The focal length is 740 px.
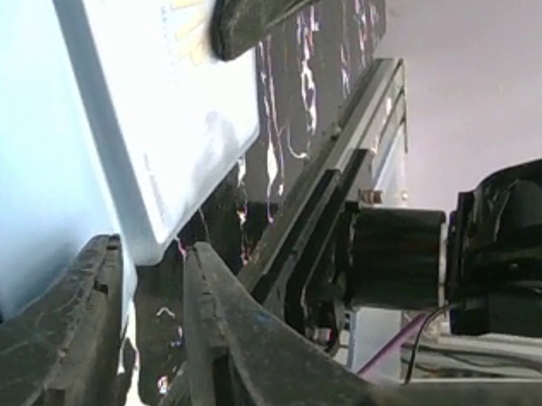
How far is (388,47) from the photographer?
2.298 feet

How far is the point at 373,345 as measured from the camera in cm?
56.2

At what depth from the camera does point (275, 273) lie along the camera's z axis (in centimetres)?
36.0

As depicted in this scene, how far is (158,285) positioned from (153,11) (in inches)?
4.07

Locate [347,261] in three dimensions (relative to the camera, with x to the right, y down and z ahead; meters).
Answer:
(0.043, 0.034, 0.452)

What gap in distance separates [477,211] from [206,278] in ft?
1.140

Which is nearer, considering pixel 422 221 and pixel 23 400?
pixel 23 400

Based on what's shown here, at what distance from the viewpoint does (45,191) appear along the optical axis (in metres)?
0.126

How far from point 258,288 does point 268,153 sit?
6.2cm

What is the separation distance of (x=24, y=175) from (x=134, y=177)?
4.7 cm

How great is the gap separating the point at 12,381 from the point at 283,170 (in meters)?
0.295

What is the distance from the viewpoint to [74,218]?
140 mm

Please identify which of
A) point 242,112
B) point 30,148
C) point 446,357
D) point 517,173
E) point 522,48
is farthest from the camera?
point 446,357

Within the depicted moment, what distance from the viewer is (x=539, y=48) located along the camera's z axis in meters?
0.666

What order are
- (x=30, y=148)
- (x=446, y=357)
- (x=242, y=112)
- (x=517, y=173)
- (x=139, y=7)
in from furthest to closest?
(x=446, y=357) → (x=517, y=173) → (x=242, y=112) → (x=139, y=7) → (x=30, y=148)

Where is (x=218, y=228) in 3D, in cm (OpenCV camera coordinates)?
(-2.1, 1.0, 28.6)

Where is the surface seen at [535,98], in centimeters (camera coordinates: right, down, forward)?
(23.0, -9.3, 68.8)

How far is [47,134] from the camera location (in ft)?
0.421

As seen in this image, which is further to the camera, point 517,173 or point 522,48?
point 522,48

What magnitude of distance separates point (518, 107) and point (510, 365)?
260mm

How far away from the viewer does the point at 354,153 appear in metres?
0.510

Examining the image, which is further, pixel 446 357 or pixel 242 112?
pixel 446 357

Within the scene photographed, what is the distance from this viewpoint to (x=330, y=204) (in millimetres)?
448
